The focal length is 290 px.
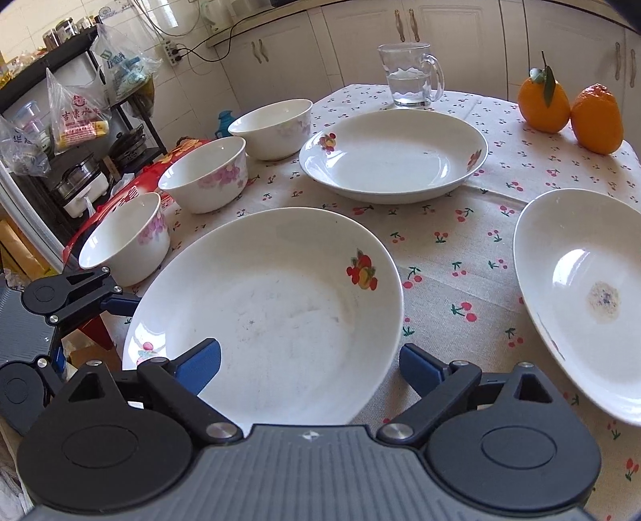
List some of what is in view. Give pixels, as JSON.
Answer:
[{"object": "red box", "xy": [120, 200]}]

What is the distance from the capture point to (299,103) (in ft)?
1.162

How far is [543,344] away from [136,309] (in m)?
0.272

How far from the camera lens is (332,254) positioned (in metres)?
0.203

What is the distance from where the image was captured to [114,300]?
196mm

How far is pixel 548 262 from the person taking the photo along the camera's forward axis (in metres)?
0.160

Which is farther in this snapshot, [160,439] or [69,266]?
[69,266]

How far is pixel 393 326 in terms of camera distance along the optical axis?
0.138m

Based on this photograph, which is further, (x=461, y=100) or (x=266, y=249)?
(x=461, y=100)

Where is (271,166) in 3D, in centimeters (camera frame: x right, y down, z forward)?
(-4.8, -13.3, 34.7)

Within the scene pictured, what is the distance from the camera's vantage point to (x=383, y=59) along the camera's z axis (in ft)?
1.118

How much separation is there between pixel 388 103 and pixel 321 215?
335 mm

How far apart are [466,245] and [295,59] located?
58.83 inches

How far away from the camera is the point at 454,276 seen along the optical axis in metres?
0.183

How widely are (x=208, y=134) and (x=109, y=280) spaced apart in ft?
5.778

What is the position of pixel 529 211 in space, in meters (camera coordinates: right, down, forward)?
(0.147, -0.043, 0.158)

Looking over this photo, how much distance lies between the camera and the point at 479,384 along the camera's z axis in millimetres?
77

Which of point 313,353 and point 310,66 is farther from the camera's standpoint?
point 310,66
